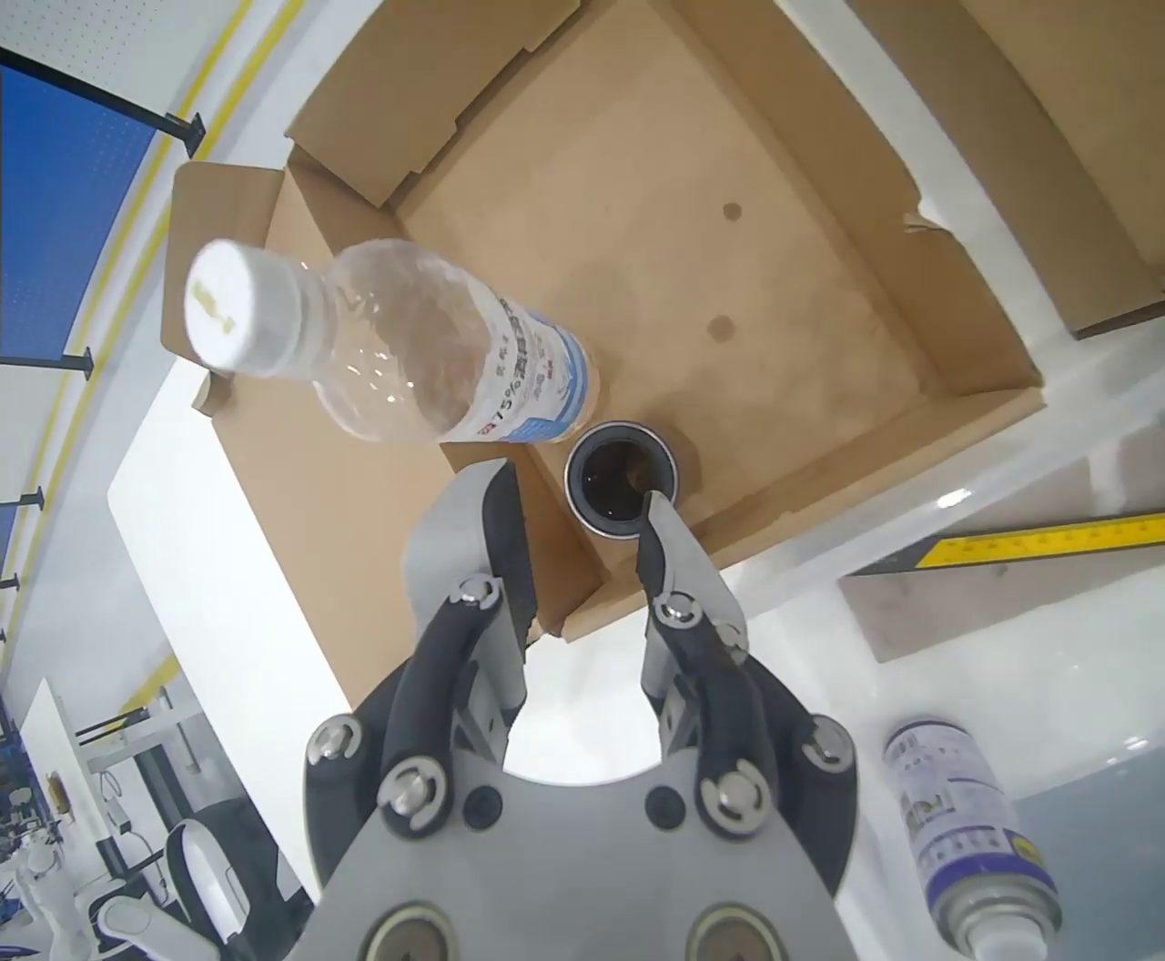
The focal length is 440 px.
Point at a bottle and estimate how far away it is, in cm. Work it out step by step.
Pixel: (406, 348)
Endpoints: (388, 440), (394, 240)
Span in pixels = √((394 - 388)² + (440 - 240)²) = 200 px
True span ≈ 6.3 cm
Depth = focal length · true span / span in pixels = 440 · 6.3 / 200 = 13.9 cm
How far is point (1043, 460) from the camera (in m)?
0.18
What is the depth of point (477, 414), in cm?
16.1
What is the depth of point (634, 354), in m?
0.24
